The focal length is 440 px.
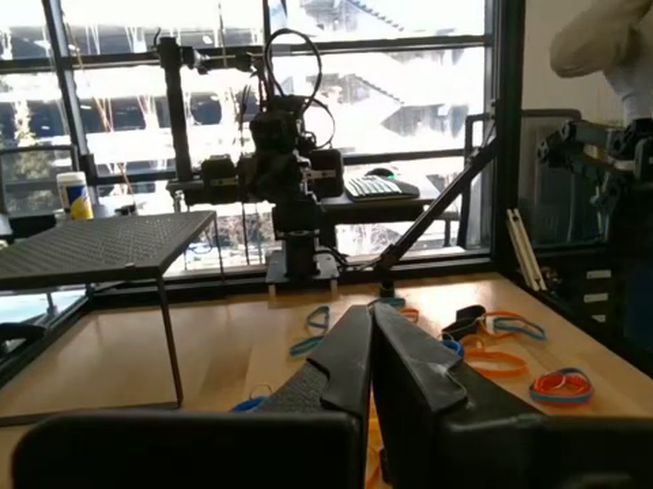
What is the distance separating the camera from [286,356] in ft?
1.770

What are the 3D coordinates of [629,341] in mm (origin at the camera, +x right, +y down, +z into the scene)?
(352, 113, 506)

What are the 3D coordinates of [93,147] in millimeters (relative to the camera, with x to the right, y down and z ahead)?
(-1686, -702, 3164)

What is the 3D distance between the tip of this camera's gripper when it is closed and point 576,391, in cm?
40.7

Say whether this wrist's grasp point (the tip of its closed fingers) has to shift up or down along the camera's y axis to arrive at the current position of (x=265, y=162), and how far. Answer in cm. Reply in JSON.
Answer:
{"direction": "up", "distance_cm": 12.7}

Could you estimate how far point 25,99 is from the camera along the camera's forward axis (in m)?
3.058

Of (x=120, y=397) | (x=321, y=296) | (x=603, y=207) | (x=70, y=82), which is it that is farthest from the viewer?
(x=70, y=82)

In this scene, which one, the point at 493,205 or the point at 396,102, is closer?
the point at 493,205

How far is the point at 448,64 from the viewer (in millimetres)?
3352

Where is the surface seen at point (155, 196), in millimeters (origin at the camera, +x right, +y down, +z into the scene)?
(-1265, -357, 3255)

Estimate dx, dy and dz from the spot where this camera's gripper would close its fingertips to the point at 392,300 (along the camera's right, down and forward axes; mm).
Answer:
(93, 68, 581)

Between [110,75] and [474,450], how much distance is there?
3603mm

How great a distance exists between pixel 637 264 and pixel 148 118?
3132mm

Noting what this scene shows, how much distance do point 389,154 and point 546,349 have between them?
10.114 feet

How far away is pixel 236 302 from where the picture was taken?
0.733 m

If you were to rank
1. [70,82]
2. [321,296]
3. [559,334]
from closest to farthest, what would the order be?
[559,334] < [321,296] < [70,82]

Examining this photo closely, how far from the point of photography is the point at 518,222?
75.7 cm

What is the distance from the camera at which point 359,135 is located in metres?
3.425

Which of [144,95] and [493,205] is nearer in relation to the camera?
[493,205]

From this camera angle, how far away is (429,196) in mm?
1226

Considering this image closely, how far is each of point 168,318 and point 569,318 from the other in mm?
510

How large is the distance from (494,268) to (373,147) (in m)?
2.773

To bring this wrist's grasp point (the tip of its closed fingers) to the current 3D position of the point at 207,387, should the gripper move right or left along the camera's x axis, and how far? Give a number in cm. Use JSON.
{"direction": "left", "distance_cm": 14.1}

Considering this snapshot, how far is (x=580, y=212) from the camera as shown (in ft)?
2.847

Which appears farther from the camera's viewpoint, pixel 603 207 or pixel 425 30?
pixel 425 30

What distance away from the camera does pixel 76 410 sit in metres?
0.454

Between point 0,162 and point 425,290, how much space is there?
2506 mm
